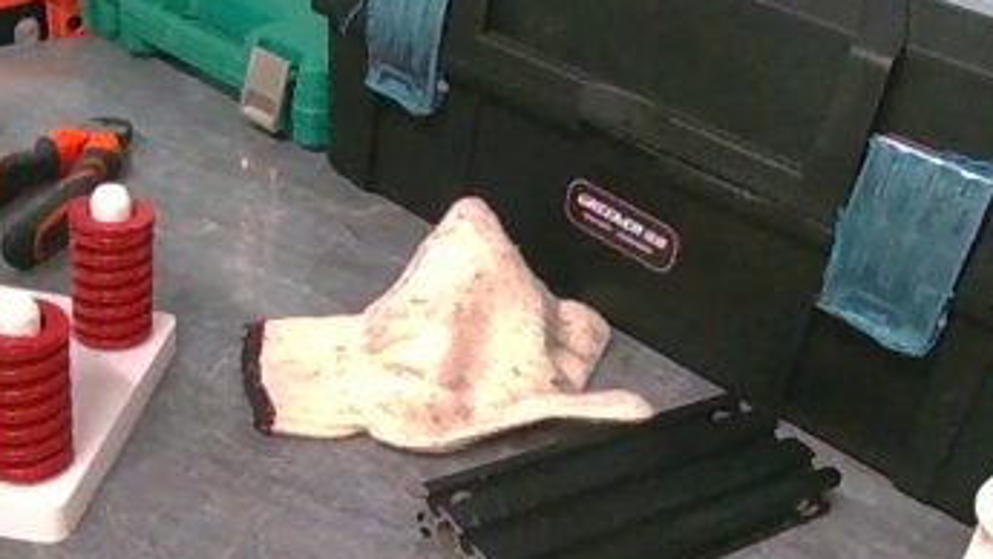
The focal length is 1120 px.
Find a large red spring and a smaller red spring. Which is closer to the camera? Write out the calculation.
Large red spring: at (113, 243), depth ≈ 38.9 cm
Smaller red spring: at (18, 378), depth ≈ 32.7 cm
Compare the depths: 32.7 < 38.9
Closer: smaller red spring
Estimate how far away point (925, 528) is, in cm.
42.2
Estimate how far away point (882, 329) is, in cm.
40.4
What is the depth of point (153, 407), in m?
0.408
